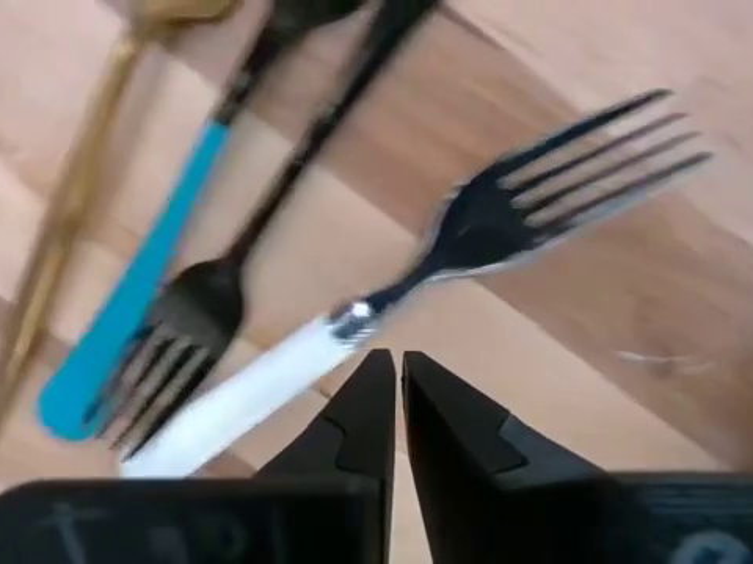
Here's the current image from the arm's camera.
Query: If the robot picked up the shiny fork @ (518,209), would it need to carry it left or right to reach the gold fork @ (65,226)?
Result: left
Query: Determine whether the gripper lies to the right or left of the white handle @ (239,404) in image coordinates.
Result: right
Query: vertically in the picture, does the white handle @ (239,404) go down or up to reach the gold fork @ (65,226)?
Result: up
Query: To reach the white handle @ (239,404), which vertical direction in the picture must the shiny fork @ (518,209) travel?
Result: down
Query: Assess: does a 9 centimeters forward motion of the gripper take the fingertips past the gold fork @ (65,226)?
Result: yes
